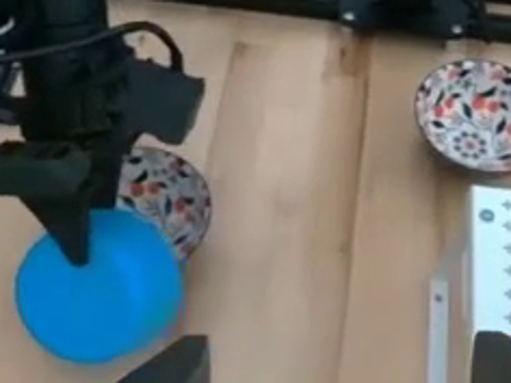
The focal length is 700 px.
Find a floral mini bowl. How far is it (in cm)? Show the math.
Pixel: (486, 115)
Endpoints: (485, 61), (485, 172)
Apparent size = 172 − 61 = 111 px
Physical size ≈ 10.2 cm
Distance from the camera = focal length × physical size / apparent size = 700 × 10.2 / 111 = 64.3 cm
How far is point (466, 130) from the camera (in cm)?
64.4
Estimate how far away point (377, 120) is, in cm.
66.0
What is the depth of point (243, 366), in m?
0.545
